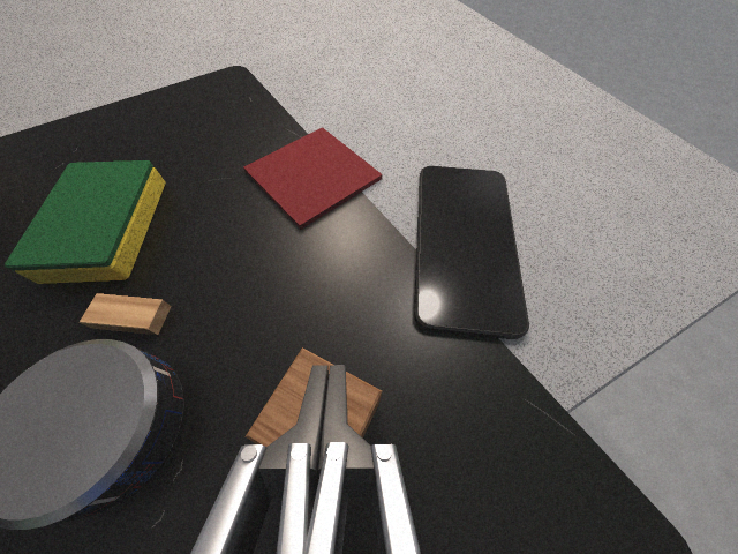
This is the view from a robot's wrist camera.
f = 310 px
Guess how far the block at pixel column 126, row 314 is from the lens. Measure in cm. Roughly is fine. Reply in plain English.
The block at pixel column 126, row 314 lies at roughly 20 cm from the camera.
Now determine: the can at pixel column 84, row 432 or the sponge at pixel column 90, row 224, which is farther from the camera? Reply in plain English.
Of the can at pixel column 84, row 432 and the sponge at pixel column 90, row 224, the one with the larger depth is the sponge.
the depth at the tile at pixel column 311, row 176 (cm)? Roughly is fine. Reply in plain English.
The tile at pixel column 311, row 176 has a depth from the camera of 28 cm.
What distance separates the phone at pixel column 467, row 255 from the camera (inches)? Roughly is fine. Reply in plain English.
Seen from the camera, the phone at pixel column 467, row 255 lies at a depth of 9 in.
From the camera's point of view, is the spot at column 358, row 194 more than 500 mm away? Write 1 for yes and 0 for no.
0
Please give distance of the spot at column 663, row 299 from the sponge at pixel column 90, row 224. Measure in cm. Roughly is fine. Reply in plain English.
The vector from the spot at column 663, row 299 to the sponge at pixel column 90, row 224 has a length of 42 cm.
